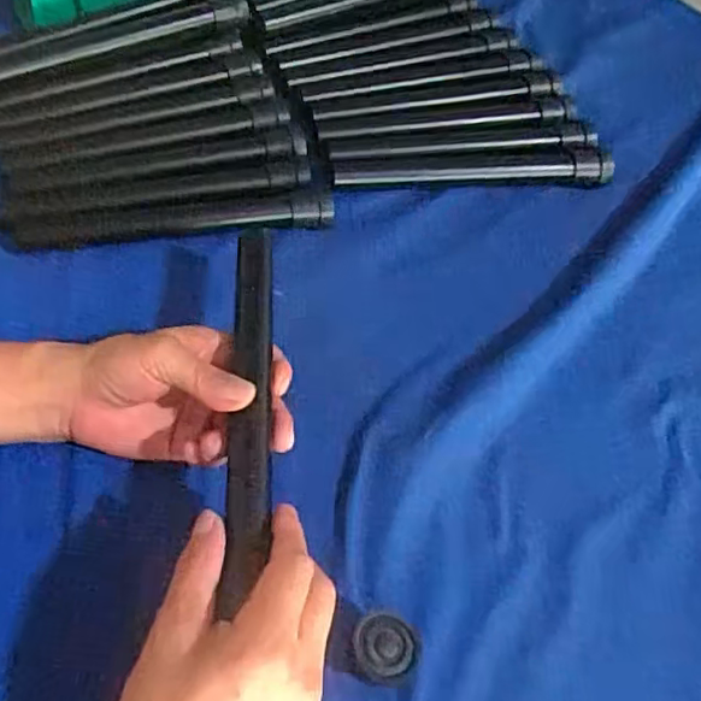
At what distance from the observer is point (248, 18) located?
62.8cm

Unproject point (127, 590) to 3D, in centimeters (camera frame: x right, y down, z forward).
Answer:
(-13.4, 14.3, 43.1)

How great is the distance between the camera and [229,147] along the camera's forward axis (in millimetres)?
575

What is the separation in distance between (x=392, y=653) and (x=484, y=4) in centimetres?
63.6

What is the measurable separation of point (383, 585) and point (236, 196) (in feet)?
0.984

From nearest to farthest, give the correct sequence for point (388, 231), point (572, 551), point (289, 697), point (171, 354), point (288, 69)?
1. point (289, 697)
2. point (171, 354)
3. point (572, 551)
4. point (388, 231)
5. point (288, 69)

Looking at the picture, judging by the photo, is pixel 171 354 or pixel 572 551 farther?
pixel 572 551

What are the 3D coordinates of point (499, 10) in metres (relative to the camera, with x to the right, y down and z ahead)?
(0.156, -0.360, 0.747)

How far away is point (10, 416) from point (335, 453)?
20.9 cm

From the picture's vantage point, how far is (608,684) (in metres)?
0.439

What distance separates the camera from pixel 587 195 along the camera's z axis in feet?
2.069

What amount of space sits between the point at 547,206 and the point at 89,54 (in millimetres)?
412

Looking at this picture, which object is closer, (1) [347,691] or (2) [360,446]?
(1) [347,691]

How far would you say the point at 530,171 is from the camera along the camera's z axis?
2.066ft

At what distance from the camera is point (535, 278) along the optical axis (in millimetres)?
576

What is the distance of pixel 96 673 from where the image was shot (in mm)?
409

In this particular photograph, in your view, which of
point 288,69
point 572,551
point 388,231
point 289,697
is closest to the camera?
point 289,697

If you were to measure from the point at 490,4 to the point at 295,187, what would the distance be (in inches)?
14.01

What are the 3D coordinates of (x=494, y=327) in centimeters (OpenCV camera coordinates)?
(10.6, -1.9, 55.2)

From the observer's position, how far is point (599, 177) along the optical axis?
0.636 m

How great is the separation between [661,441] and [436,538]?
17.8 centimetres

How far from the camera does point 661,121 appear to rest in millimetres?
723

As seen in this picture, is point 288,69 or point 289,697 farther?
point 288,69
